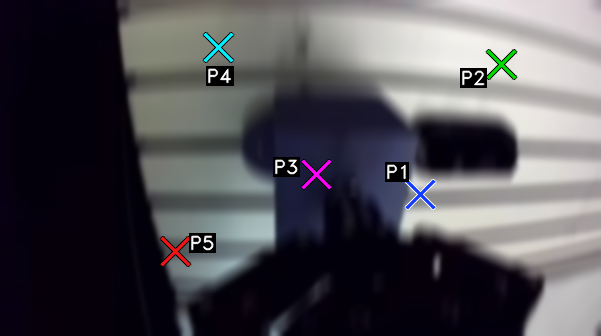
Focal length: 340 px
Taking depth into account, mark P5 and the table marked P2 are 0.32m apart.
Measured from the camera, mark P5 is 0.29m away.
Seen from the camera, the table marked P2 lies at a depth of 0.22m.
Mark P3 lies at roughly 0.18m from the camera.
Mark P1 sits 0.27m from the camera.
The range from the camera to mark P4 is 0.21m.
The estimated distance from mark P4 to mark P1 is 0.20m.
